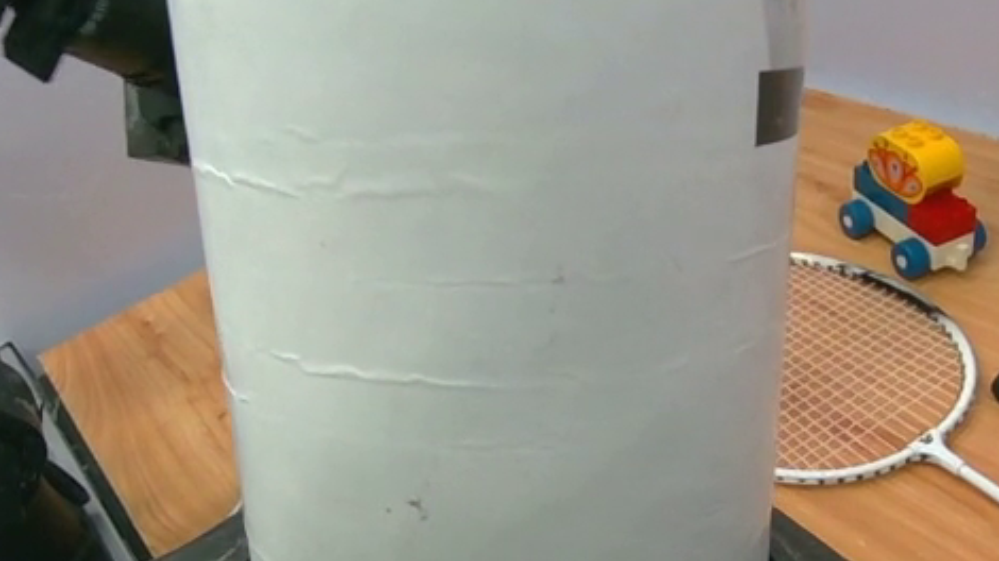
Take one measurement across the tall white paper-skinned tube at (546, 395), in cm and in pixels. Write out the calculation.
Real span ≈ 5.1 cm
Edge pixels: (232, 395), (776, 395)
Span in pixels = 776 - 232 = 544 px
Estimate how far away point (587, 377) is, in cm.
7.4
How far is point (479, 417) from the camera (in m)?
0.074
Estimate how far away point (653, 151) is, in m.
0.070
